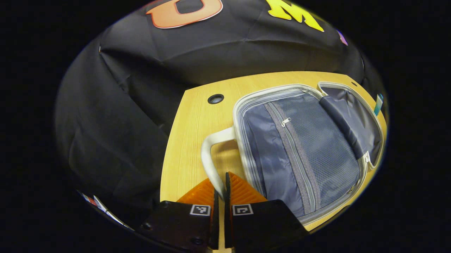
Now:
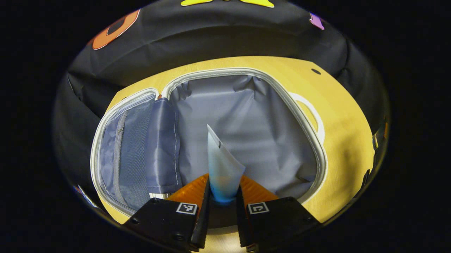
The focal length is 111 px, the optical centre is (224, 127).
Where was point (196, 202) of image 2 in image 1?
on the gripper
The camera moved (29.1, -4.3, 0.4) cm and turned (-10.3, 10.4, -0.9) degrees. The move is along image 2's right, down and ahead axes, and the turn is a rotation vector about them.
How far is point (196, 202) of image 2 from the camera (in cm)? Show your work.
Match in image 1: it moves with the camera, so can't triangulate
Depth by eye ≈ 7.3 cm
